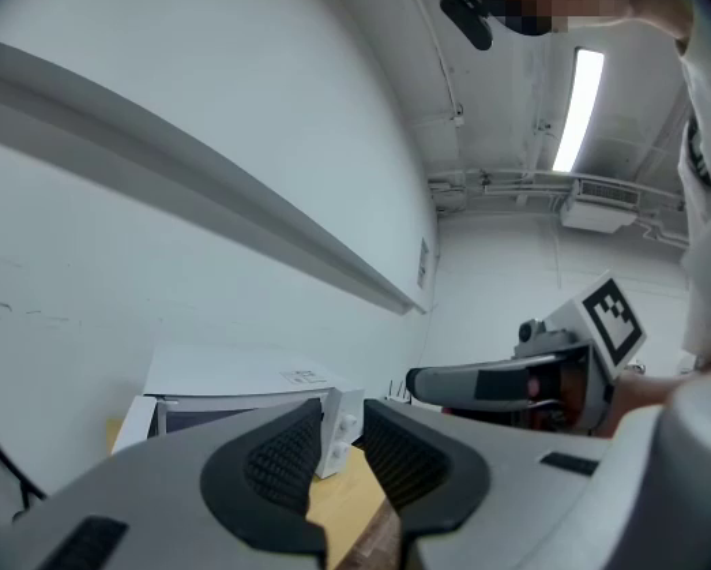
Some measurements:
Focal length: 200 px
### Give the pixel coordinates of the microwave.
column 251, row 393

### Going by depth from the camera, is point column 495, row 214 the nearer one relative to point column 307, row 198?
No.

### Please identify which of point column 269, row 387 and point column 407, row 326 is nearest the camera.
Point column 269, row 387.

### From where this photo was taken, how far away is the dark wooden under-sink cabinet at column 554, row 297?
Not in frame.

